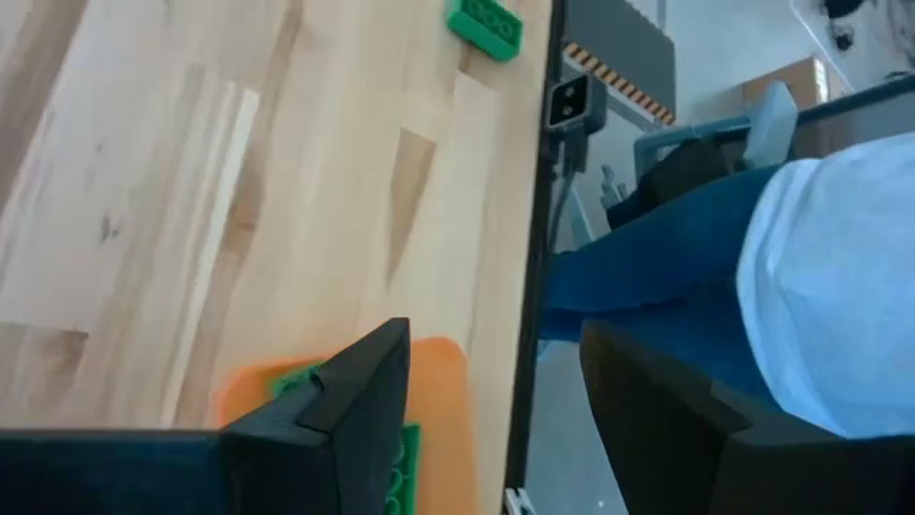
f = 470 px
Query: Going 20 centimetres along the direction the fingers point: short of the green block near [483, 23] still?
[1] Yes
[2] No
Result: 1
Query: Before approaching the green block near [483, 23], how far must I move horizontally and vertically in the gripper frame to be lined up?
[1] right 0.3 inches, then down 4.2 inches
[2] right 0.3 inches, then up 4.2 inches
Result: 2
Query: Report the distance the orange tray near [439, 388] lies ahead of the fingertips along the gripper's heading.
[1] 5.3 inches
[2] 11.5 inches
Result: 1
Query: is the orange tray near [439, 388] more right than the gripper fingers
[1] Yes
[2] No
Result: 2
